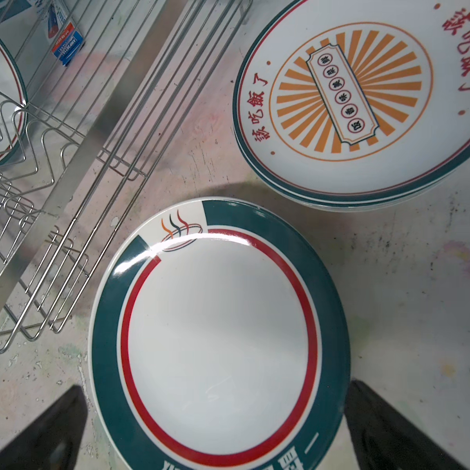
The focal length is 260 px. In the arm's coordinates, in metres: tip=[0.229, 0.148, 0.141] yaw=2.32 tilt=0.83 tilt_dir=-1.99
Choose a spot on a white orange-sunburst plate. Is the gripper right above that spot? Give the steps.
White orange-sunburst plate: at (429, 62)
Where the gripper would land: (274, 358)
Error right in the picture: about 0.126 m
Error up in the picture: about 0.188 m
Picture right, in the arm's axes = (cos(yaw), sin(yaw)) = (cos(2.32), sin(2.32)) = (-0.681, 0.732)
Picture up, in the arm's axes = (-sin(yaw), cos(yaw)) = (-0.732, -0.681)
Move = error right * picture right + error up * picture up = 0.126 * (-0.681, 0.732) + 0.188 * (-0.732, -0.681) = (-0.223, -0.036) m
Target = tip + move = (0.229, 0.148) + (-0.223, -0.036) = (0.006, 0.112) m
Length of the move = sqrt((-0.223)^2 + (-0.036)^2) = 0.226 m
Lined up (within 0.02 m)? 0.226 >= 0.02, so no
